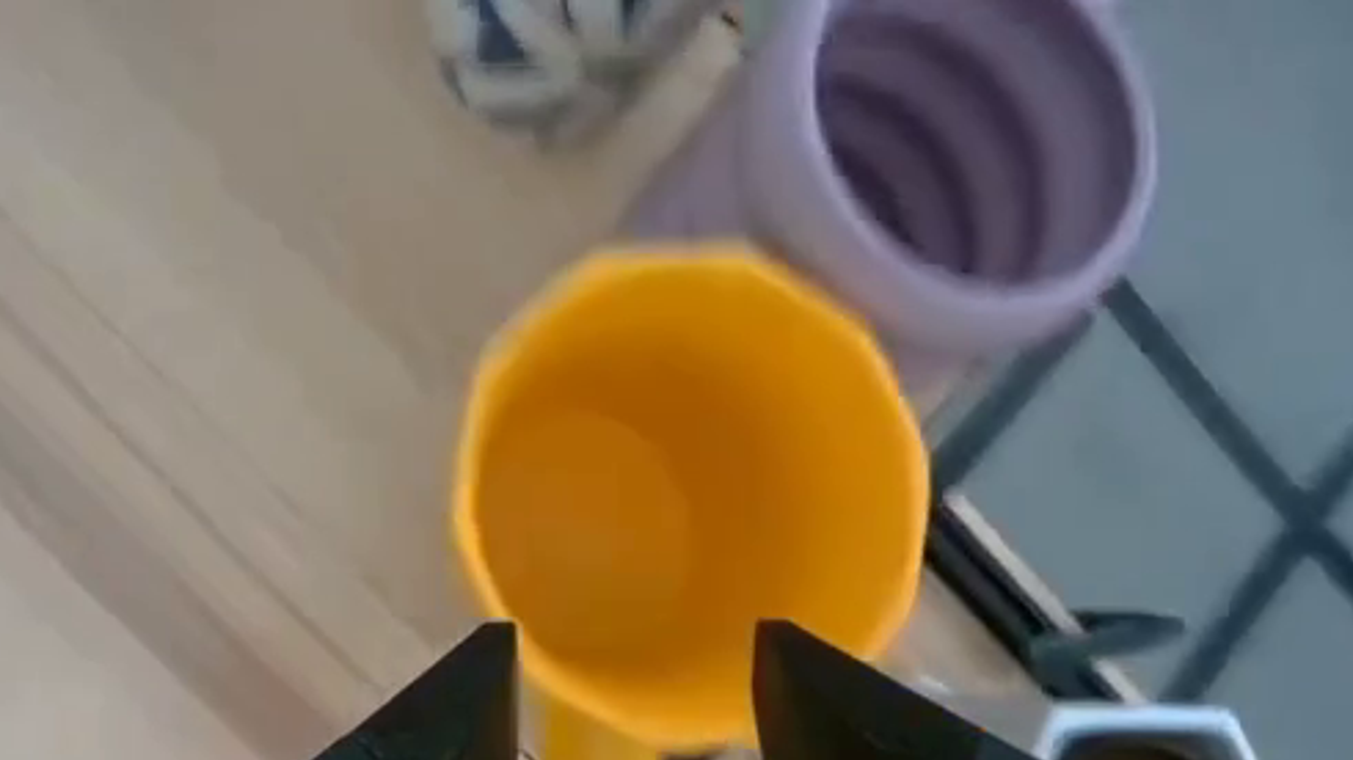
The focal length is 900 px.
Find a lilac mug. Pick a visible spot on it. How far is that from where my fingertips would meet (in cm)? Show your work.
Where the fingertips would meet: pixel (648, 651), depth ≈ 10.9 cm
Lilac mug: pixel (1012, 122), depth ≈ 20.1 cm
Ahead = object depth - fingertip depth = 20.1 - 10.9 = 9.2 cm
Right of the fingertips ≈ 9.2 cm
Down from the fingertips ≈ -10.4 cm
Total distance = sqrt(ahead^2 + right^2 + down^2) = sqrt(9.2^2 + 9.2^2 + (-10.4)^2) = 16.7 cm
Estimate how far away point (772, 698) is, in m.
0.098
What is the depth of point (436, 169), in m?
0.249
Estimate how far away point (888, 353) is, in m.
0.183
